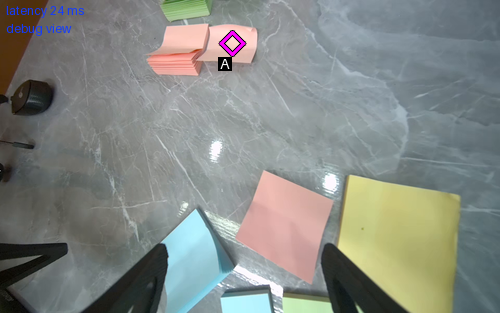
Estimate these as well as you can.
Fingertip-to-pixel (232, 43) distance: 10in.
